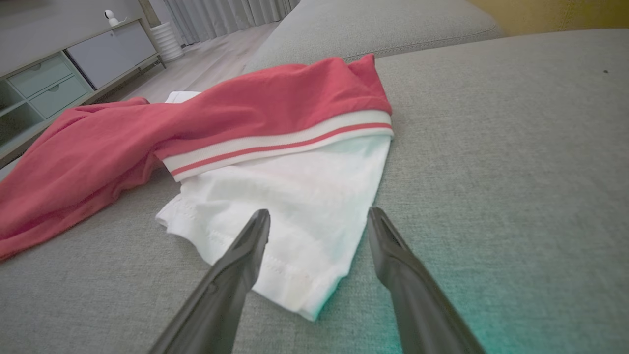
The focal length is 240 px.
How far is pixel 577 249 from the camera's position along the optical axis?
95 mm

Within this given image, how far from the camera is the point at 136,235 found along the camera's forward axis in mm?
159

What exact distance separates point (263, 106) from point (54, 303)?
0.18 metres

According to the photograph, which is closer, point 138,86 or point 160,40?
point 138,86

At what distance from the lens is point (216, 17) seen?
309.5cm

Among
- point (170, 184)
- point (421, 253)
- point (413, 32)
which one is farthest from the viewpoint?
point (413, 32)

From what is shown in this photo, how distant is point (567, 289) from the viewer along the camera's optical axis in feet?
0.29

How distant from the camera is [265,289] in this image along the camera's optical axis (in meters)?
0.11

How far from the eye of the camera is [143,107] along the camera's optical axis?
21.6 cm

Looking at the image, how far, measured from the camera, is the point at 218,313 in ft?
0.21

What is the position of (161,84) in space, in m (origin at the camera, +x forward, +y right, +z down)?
(2.100, -1.350, -0.993)

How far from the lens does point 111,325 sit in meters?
0.12

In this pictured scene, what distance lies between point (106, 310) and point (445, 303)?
0.17 meters

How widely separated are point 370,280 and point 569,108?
17.6cm

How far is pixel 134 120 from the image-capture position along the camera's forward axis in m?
0.21

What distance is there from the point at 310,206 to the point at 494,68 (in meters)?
0.21

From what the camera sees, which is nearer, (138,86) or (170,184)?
(170,184)

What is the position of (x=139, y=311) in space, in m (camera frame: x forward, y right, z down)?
(0.123, -0.092, 0.060)

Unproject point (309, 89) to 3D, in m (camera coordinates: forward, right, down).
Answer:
(0.168, -0.004, -0.075)

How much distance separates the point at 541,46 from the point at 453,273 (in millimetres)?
280

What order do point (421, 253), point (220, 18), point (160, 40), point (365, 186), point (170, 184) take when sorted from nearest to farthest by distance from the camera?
point (421, 253), point (365, 186), point (170, 184), point (160, 40), point (220, 18)

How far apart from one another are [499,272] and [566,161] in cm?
8.2

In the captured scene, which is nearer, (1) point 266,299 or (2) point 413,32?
(1) point 266,299
